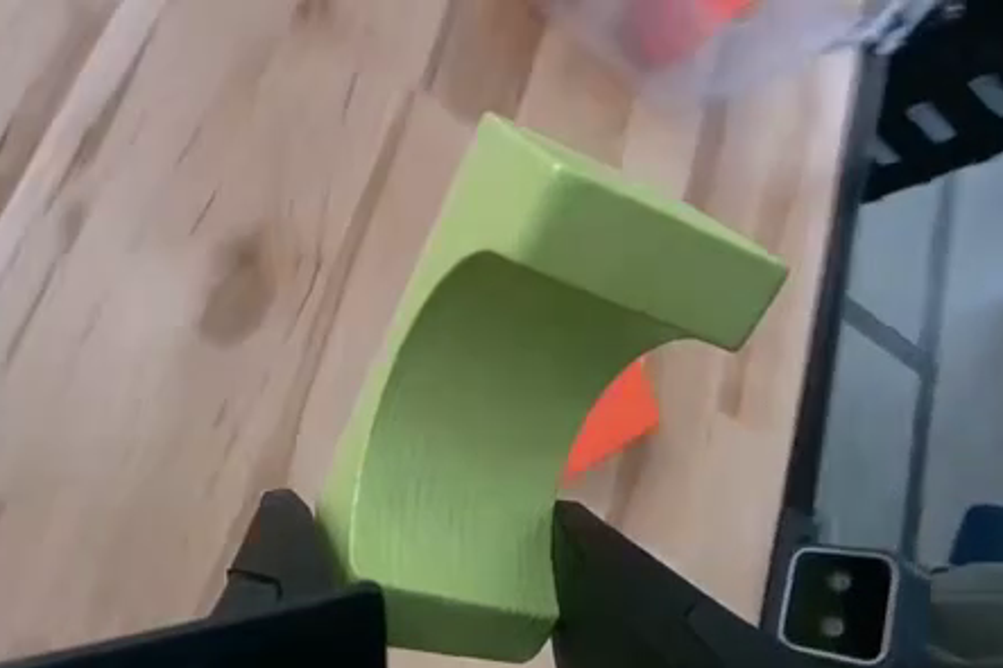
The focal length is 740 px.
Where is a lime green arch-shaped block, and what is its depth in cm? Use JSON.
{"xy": [580, 270], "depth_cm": 7.4}
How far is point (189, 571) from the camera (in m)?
0.203
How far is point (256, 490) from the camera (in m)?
0.215
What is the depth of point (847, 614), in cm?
28.3
